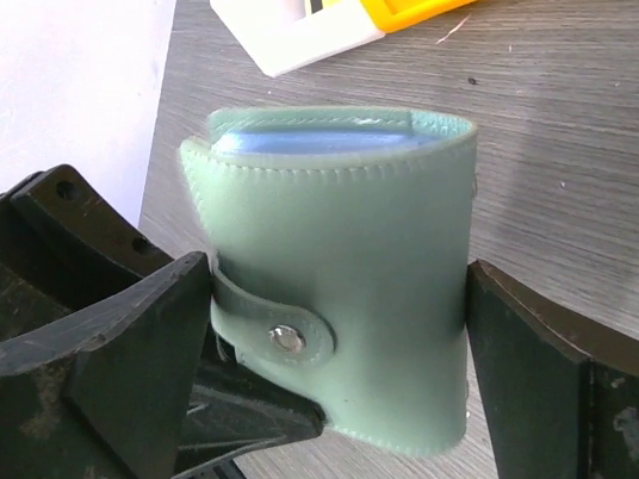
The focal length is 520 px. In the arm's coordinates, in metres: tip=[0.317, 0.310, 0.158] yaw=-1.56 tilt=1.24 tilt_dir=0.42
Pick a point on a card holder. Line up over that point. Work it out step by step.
Card holder: at (352, 231)
Where the gripper would land: (335, 267)
Offset right in the image ~ 0.028 m
Offset up in the image ~ 0.006 m
Image right, in the arm's axes = (cos(yaw), sin(yaw)) = (cos(-1.56), sin(-1.56)) = (0.011, -1.000)
Image up, in the arm's axes = (-sin(yaw), cos(yaw)) = (1.000, 0.011)
Move = offset right * image right + offset up * image up = 0.028 * (0.011, -1.000) + 0.006 * (1.000, 0.011) = (0.006, -0.028) m
New position = tip + move = (0.317, 0.310) + (0.006, -0.028) = (0.323, 0.282) m
Distance to move = sqrt(0.006**2 + (-0.028)**2) = 0.029 m
Lined up before moving (within 0.02 m)? 0.029 >= 0.02, so no
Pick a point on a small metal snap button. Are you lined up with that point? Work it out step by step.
Small metal snap button: at (287, 337)
Where the gripper would land: (335, 267)
Offset right in the image ~ -0.001 m
Offset up in the image ~ -0.020 m
Image right, in the arm's axes = (cos(yaw), sin(yaw)) = (cos(-1.56), sin(-1.56)) = (0.011, -1.000)
Image up, in the arm's axes = (-sin(yaw), cos(yaw)) = (1.000, 0.011)
Move = offset right * image right + offset up * image up = -0.001 * (0.011, -1.000) + (-0.020) * (1.000, 0.011) = (-0.020, 0.001) m
New position = tip + move = (0.317, 0.310) + (-0.020, 0.001) = (0.297, 0.311) m
Distance to move = sqrt((-0.020)**2 + 0.001**2) = 0.02002 m
Lined up (within 0.02 m)? 0.02002 >= 0.02, so no
